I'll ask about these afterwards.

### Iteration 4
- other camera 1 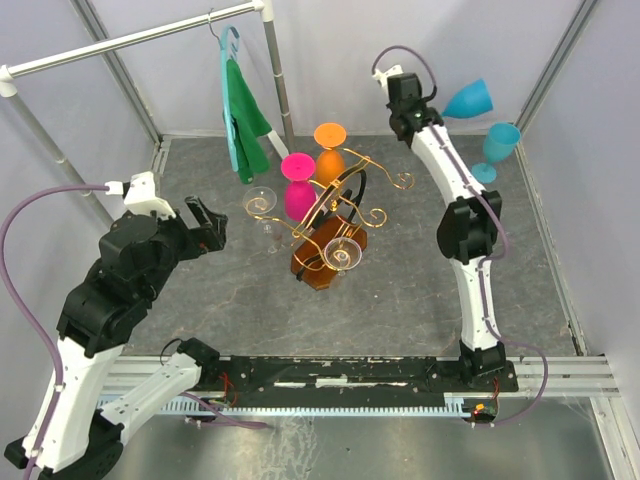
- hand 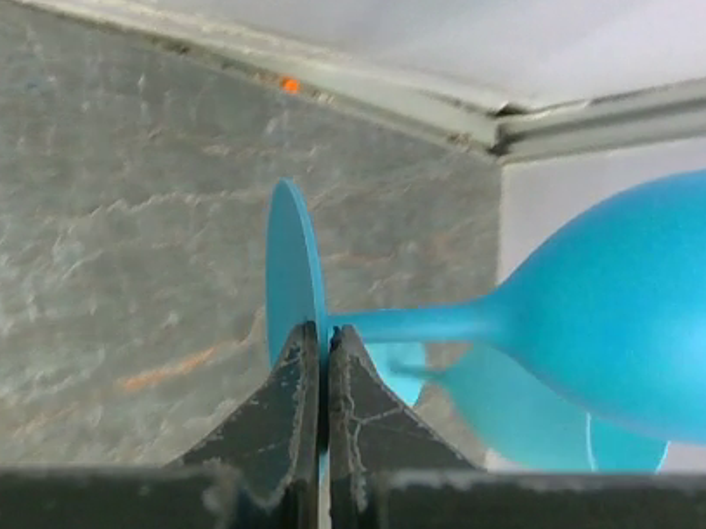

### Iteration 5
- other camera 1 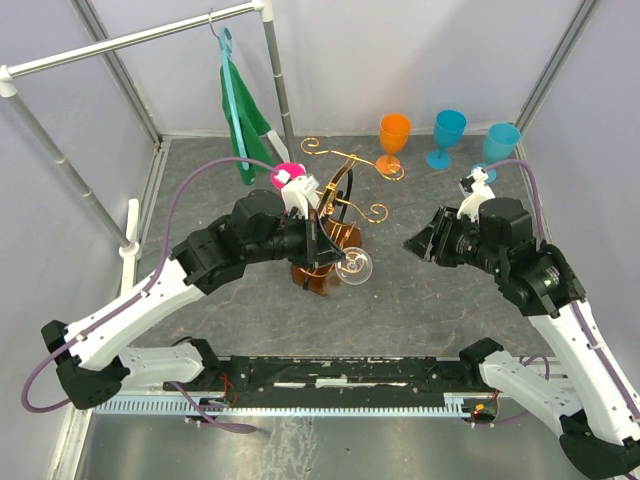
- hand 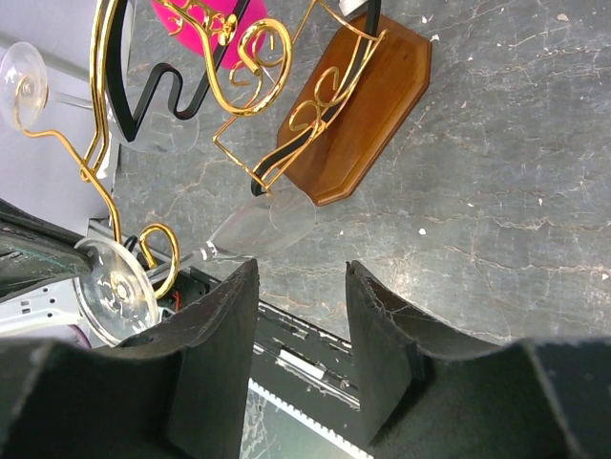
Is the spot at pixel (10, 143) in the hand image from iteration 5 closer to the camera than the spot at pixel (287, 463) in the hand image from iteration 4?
No.
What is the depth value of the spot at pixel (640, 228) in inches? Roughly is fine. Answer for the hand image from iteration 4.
Around 7 in.
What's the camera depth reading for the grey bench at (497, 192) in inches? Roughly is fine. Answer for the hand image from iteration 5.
Around 14 in.
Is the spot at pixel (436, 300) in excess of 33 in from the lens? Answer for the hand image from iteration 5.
No.
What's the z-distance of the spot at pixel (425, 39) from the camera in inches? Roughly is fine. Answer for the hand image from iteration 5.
Around 15 in.
